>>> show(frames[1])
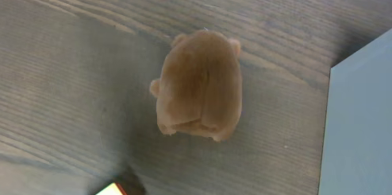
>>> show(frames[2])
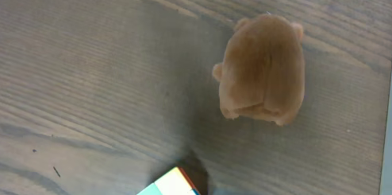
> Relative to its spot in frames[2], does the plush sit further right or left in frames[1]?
left
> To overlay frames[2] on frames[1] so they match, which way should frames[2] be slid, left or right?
left
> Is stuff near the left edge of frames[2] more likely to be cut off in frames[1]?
yes
